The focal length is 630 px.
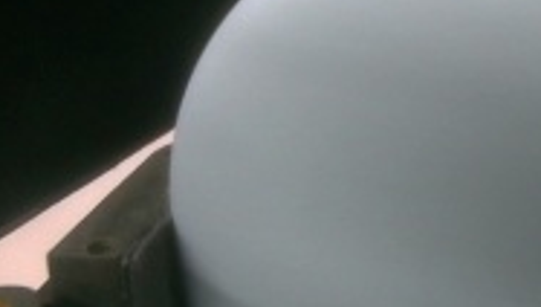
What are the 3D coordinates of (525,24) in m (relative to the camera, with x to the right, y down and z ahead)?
(0.025, -0.013, 0.057)

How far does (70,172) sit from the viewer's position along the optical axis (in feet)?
4.428

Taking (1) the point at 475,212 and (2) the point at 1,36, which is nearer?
(1) the point at 475,212

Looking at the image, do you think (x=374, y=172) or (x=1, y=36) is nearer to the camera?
(x=374, y=172)

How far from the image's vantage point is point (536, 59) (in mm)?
56

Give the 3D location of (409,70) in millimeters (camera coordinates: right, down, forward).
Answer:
(14, -8, 61)

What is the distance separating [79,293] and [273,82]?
0.103 feet

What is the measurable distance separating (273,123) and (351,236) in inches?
0.59

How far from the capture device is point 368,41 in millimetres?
63

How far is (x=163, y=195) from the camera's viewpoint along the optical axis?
8.7cm

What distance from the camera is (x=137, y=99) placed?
1.426m

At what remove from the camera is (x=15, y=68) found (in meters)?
1.217

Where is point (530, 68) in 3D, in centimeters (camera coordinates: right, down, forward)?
(2.5, -0.8, 5.7)

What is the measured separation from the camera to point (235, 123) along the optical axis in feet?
0.238

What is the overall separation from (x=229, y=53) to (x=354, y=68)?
0.057ft

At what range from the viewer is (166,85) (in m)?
1.470

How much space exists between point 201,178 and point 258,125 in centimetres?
1.1

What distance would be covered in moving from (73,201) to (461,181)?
1.671 ft

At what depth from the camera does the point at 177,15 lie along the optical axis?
1.442 metres

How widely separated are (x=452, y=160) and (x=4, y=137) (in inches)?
49.75
